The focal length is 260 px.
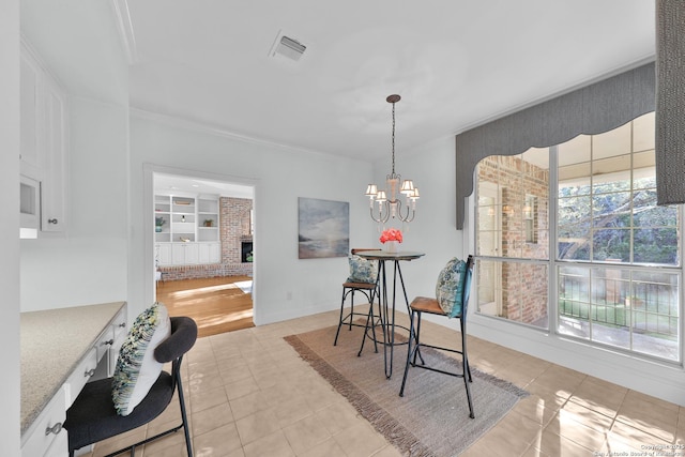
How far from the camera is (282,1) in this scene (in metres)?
1.53

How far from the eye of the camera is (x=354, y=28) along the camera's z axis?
1725 millimetres

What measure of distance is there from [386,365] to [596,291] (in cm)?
209

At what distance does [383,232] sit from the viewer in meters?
2.47

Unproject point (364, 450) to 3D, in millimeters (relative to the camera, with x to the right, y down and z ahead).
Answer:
(133, 1338, 1579)

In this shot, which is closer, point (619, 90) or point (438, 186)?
point (619, 90)

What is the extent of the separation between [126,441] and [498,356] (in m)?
3.16

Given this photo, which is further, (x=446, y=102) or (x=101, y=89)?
(x=446, y=102)

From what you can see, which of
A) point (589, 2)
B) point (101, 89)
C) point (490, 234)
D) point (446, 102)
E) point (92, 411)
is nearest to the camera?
point (92, 411)

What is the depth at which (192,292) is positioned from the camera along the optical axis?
18.6 ft

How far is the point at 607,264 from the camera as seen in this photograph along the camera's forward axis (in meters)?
2.35

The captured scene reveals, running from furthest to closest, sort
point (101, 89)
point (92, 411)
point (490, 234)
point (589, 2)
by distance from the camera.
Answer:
point (490, 234)
point (101, 89)
point (589, 2)
point (92, 411)

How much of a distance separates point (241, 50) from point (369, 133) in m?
1.95

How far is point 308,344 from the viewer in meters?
3.04

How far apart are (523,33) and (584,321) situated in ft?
8.48

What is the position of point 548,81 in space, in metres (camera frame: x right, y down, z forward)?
(1.82, -1.29, 2.31)

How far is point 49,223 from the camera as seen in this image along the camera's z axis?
1604mm

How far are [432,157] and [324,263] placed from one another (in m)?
2.35

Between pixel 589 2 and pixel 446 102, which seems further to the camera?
pixel 446 102

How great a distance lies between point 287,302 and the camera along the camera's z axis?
3945 mm

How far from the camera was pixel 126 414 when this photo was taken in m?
1.17

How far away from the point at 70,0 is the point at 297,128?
2.22 m

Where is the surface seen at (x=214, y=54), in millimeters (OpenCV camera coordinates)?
(-961, -1311, 1965)
